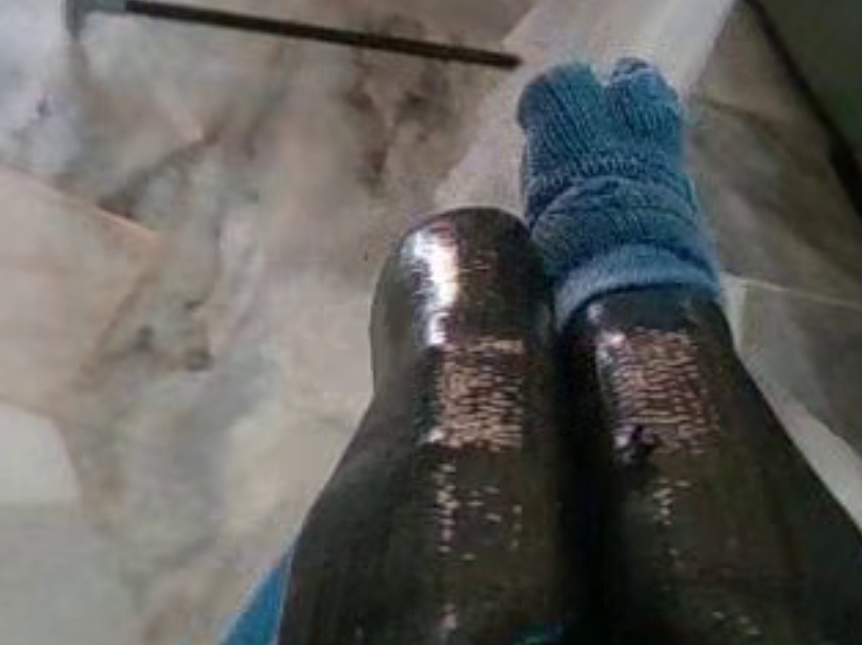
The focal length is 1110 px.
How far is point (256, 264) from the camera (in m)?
0.978
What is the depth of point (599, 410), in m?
0.069
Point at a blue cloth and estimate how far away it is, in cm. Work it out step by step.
Location: (610, 204)
Edge pixels: (525, 205), (685, 170)
Span in pixels = √((685 - 525)² + (205 - 170)²) = 164 px
Actual span ≈ 1.4 cm
Distance from the camera = focal length × actual span / span in pixels = 1110 × 1.4 / 164 = 9.5 cm
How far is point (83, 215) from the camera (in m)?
0.955
